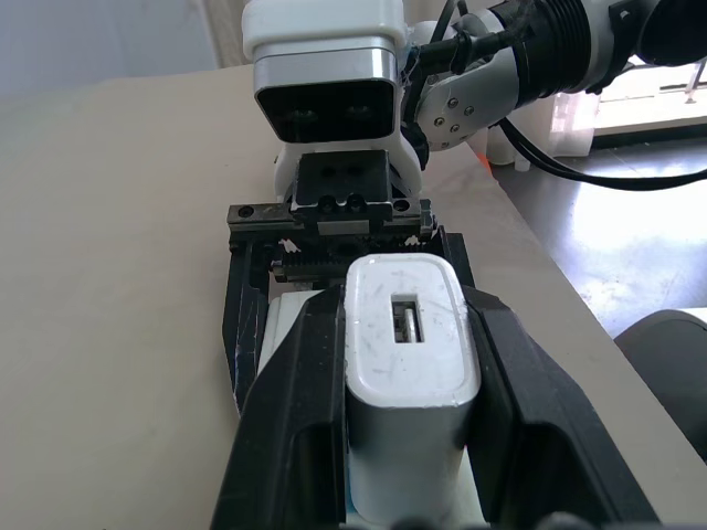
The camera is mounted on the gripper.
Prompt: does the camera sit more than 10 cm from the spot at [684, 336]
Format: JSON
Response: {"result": true}

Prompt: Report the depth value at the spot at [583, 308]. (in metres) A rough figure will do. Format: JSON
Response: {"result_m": 0.18}

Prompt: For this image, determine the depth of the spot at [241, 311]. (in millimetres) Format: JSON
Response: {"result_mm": 151}

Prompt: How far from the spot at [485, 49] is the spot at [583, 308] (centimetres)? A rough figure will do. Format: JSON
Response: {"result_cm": 11}

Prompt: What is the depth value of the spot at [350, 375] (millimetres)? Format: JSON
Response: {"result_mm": 71}

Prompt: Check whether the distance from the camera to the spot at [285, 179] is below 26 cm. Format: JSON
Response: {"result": true}

